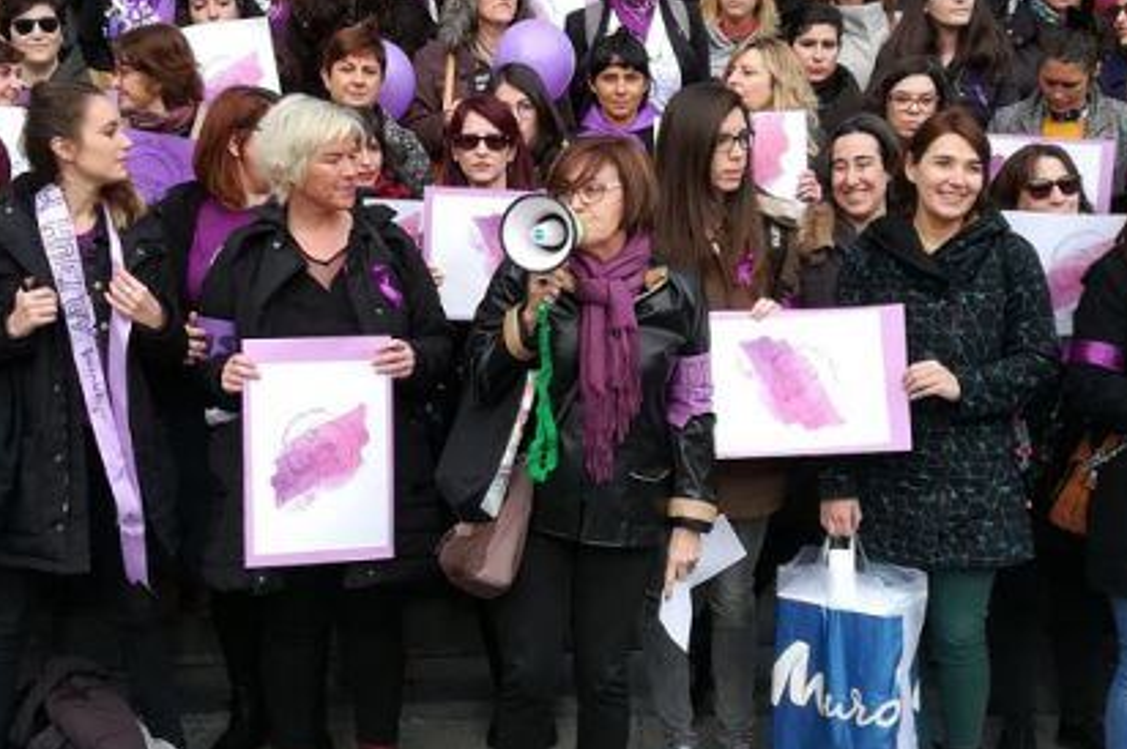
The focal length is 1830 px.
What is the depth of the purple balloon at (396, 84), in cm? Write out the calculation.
Opposite edges: (399, 46), (395, 118)
Real size ≈ 26.2 cm
Size in the image = √((399 − 395)² + (118 − 46)²) = 72 px
Distance from the camera = focal length × real size / size in the image = 1830 × 26.2 / 72 = 665.9 cm
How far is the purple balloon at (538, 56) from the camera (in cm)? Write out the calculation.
Opposite edges: (502, 32), (574, 75)
Real size ≈ 30.1 cm
Size in the image = √((574 − 502)² + (75 − 32)²) = 84 px
Distance from the camera = focal length × real size / size in the image = 1830 × 30.1 / 84 = 655.8 cm
